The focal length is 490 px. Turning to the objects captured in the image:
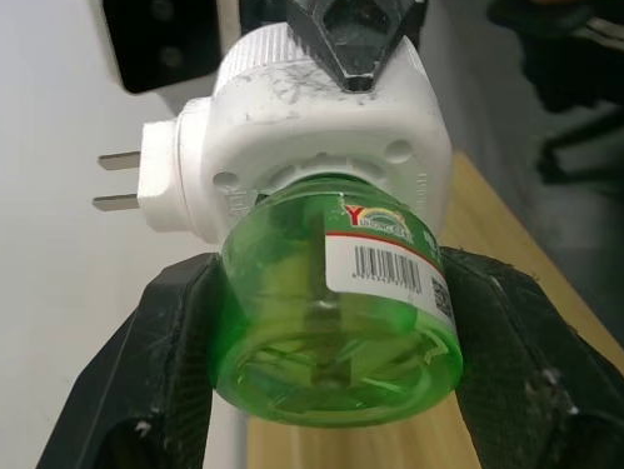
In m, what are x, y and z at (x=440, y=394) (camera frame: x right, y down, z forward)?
(0.021, 0.027, 0.083)

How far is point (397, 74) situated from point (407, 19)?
1.4 centimetres

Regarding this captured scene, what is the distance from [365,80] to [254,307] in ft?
0.162

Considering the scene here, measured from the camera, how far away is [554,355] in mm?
65

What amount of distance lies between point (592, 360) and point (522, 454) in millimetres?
16

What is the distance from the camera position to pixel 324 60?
0.322 feet

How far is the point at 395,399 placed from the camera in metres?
0.086

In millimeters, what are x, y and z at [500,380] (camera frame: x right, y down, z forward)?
(27, 21, 71)

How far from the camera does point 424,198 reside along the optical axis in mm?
111

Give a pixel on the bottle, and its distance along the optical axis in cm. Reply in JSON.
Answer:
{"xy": [337, 314], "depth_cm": 6.9}

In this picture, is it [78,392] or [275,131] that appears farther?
[275,131]

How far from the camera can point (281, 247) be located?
0.255ft

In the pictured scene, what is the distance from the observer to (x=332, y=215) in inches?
3.12

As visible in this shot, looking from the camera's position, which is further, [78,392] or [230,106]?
[230,106]

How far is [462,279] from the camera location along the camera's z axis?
8.3cm

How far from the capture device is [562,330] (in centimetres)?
6.9

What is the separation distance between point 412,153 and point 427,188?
0.011 meters
